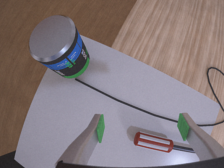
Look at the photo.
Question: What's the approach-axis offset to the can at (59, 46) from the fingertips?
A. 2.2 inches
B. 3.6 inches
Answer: A.

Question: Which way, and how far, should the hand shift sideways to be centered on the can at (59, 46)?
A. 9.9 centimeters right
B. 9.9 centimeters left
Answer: B.

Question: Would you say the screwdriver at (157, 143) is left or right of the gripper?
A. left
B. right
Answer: B.

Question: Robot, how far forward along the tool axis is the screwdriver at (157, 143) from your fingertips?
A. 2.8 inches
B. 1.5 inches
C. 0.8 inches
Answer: A.

